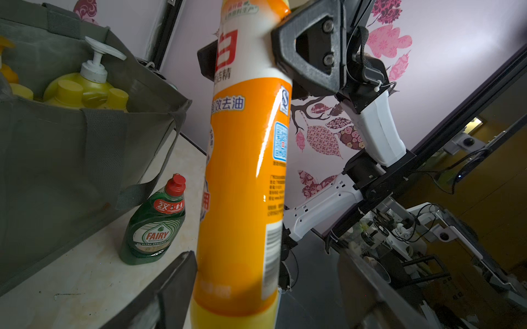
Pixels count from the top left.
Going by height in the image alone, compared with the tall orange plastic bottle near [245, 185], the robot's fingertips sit lower.
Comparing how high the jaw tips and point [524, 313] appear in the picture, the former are higher.
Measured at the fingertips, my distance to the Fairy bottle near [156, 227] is 12.3 inches.
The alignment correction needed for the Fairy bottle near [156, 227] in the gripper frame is 7.7 inches left and 6.5 inches down.
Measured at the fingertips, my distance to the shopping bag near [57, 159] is 10.3 inches.
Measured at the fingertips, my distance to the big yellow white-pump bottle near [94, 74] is 17.4 inches.
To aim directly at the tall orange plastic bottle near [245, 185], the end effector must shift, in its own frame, up.
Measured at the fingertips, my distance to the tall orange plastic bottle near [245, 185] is 1.5 inches.
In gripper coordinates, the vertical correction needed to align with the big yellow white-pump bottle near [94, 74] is 2.5 inches up.
